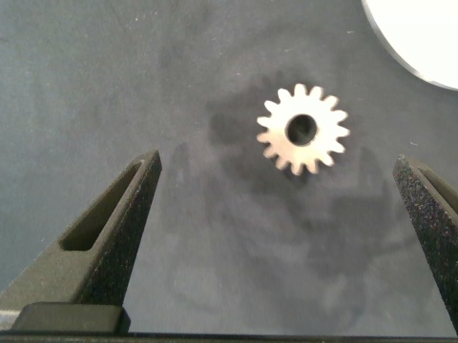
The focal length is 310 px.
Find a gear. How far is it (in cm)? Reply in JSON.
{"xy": [301, 134], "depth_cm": 15.4}
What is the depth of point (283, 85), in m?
0.16
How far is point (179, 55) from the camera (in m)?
0.16
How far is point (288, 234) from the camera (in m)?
0.18
